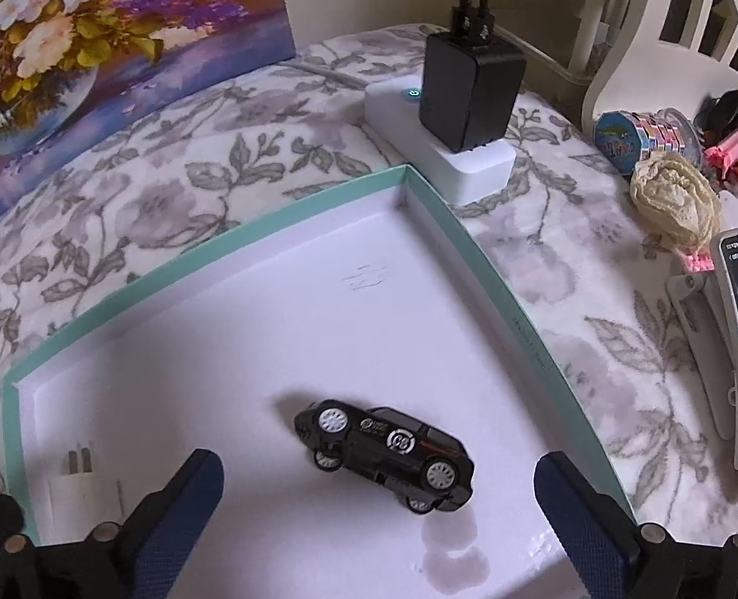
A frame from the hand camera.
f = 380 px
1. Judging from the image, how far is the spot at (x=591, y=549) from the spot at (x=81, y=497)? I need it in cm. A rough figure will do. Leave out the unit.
21
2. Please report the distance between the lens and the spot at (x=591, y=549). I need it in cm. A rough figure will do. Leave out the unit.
6
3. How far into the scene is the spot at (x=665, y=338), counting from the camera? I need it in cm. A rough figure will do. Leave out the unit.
17
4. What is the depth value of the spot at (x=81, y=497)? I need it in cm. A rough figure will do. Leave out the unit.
12
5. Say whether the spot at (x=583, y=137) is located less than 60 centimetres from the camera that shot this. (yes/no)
yes
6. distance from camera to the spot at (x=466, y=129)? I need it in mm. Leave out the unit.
186
